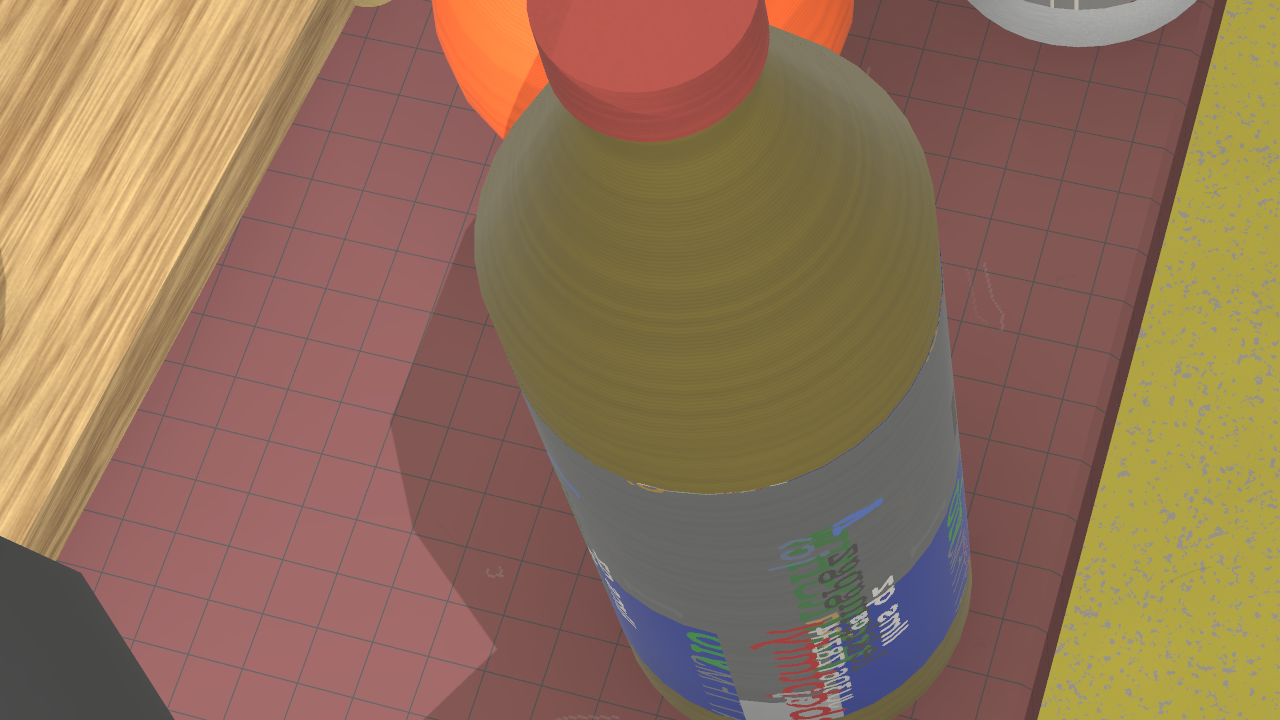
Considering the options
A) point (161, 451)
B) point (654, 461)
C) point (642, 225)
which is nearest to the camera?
point (642, 225)

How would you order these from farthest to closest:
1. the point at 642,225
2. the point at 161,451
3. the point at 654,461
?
the point at 161,451 → the point at 654,461 → the point at 642,225

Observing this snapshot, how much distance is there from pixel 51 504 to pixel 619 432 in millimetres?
196

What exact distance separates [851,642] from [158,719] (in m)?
0.311

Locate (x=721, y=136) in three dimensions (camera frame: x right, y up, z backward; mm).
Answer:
(11, 29, -392)

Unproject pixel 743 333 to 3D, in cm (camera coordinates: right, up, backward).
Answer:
(1.4, 0.4, -41.2)

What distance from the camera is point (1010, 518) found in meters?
0.573

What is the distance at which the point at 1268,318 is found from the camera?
4.403 feet

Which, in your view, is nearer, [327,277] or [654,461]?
[654,461]

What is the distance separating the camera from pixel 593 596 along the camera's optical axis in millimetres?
578

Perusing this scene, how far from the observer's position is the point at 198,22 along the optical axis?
0.625 metres

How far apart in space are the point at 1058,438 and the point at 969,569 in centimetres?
3.6

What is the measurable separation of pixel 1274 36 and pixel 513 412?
0.882 meters

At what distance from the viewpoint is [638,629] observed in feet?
1.734

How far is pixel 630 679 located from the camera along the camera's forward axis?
0.570 meters

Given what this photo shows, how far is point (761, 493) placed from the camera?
0.444 meters

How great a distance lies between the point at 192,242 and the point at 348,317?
0.035 m

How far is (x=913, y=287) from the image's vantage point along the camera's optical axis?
1.399 ft

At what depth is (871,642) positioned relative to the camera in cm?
51.8

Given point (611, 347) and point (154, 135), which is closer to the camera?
point (611, 347)

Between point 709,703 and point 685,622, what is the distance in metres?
0.046

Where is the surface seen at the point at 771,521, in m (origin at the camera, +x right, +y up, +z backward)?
(0.020, -0.025, -0.454)

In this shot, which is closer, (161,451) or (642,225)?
(642,225)
